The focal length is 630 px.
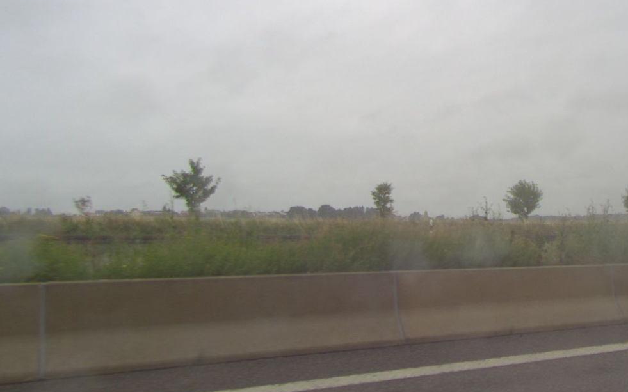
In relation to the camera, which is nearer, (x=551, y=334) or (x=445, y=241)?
(x=551, y=334)

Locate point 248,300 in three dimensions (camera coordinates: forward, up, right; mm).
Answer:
(6705, -1040, -646)

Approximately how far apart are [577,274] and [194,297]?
507 centimetres

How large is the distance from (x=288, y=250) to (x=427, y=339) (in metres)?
1.89

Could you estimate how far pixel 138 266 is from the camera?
673 centimetres

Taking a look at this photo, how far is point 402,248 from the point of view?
765cm

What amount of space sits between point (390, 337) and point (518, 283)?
2.01 meters

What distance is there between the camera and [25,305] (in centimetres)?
616

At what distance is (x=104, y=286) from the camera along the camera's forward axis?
6.35 metres

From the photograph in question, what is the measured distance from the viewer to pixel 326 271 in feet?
23.4

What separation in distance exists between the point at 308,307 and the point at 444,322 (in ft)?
5.42

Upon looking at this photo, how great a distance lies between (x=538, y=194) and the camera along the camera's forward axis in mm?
39292

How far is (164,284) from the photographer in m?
6.54

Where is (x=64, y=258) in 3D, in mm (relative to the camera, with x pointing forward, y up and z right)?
(6644, -582, -2343)

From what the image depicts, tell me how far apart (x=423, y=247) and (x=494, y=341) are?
1.45 m

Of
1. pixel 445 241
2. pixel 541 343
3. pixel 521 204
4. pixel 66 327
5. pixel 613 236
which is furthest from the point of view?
pixel 521 204

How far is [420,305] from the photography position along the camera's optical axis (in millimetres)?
7415

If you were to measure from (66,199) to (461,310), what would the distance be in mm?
4605

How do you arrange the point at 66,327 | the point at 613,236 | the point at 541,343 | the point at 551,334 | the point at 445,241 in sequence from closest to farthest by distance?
the point at 66,327 < the point at 541,343 < the point at 551,334 < the point at 445,241 < the point at 613,236

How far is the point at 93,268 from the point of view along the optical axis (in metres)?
6.70

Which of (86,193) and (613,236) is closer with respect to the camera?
(86,193)

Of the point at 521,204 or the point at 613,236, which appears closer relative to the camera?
the point at 613,236

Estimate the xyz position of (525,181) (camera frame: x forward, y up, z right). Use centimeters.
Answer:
(3877, 91, 1354)
